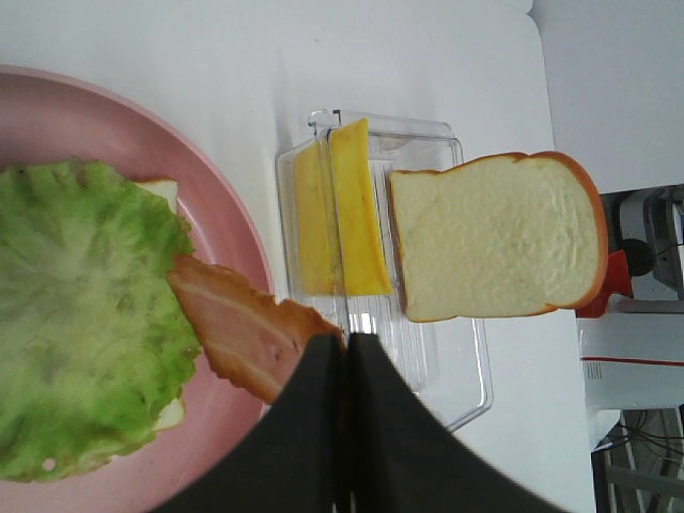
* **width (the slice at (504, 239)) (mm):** 131
